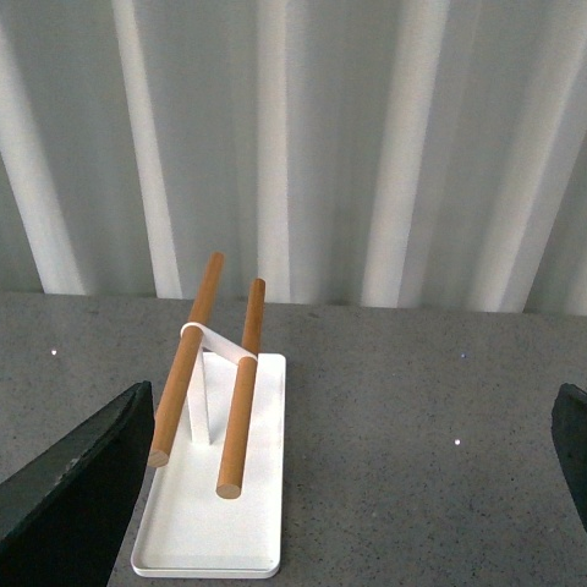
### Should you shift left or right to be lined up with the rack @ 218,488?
Left.

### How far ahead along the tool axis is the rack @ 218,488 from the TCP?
11.7 cm.

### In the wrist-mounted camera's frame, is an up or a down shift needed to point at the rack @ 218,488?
Down.

